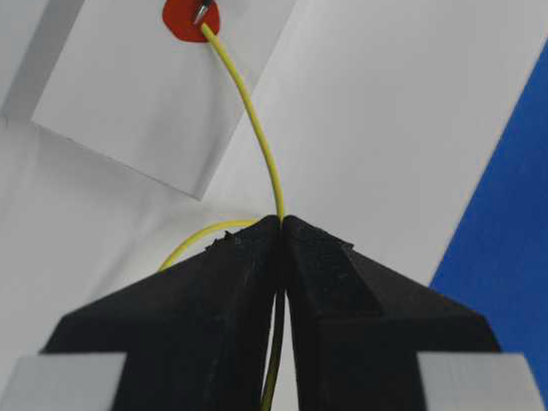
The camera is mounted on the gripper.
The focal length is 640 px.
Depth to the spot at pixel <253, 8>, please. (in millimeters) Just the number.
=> 189
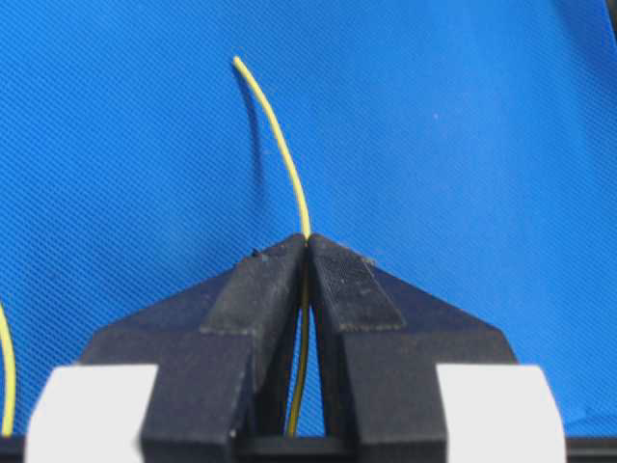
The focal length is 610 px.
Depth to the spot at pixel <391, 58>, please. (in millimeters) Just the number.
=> 196
